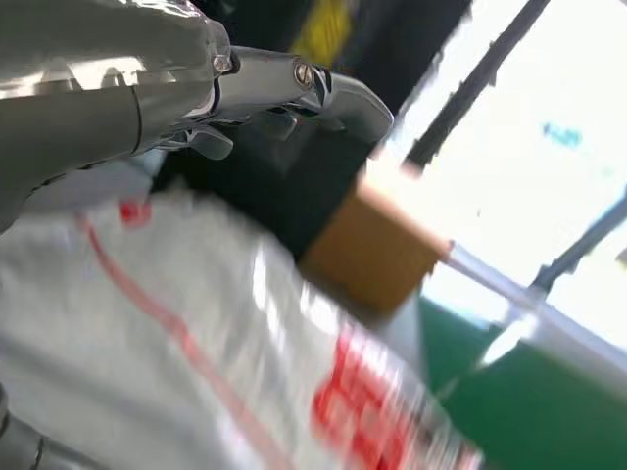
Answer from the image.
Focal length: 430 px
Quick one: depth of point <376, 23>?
26.1cm
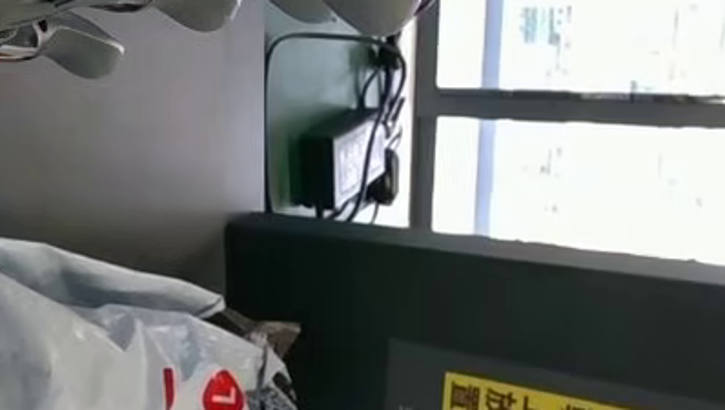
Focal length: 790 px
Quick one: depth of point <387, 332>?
36.4cm
